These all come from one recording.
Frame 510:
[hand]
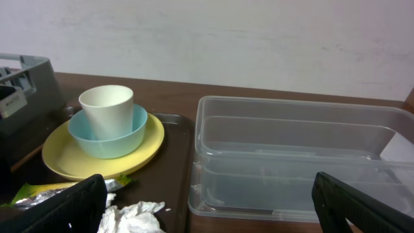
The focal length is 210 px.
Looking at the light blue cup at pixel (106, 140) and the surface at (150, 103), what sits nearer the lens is the light blue cup at pixel (106, 140).
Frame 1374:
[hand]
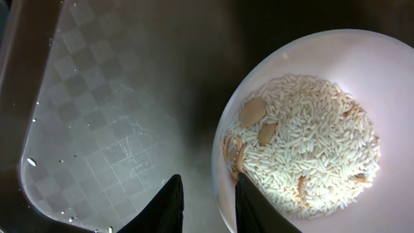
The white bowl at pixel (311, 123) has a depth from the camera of 12.6 cm.
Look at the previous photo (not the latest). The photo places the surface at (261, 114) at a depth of 33.1 cm.
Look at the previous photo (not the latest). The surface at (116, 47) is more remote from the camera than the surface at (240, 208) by 30.7 cm.
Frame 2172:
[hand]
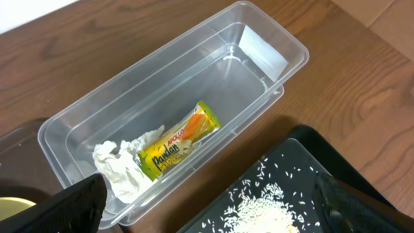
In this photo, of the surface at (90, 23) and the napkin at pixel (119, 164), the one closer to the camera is the napkin at pixel (119, 164).
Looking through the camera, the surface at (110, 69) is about 36.7 cm away.
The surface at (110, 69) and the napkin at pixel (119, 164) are 18.0 cm apart.
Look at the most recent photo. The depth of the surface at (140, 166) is 27.2 cm.
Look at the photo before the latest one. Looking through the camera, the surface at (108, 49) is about 12.9 cm away.
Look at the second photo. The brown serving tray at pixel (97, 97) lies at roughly 13.2 cm from the camera.
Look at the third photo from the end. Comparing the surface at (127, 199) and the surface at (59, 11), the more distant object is the surface at (59, 11).
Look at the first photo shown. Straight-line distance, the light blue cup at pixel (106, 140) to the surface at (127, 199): 10.4 cm.
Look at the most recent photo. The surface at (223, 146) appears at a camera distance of 32.7 cm.
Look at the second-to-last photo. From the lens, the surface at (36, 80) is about 12.7 cm away.
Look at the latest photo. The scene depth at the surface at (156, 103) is 34.7 cm.
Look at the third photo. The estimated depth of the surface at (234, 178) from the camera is 31.0 cm.
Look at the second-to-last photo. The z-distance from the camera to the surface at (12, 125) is 12.5 cm.
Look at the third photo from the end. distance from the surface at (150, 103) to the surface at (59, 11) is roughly 34.3 cm
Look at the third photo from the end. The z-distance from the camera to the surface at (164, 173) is 31.0 cm.
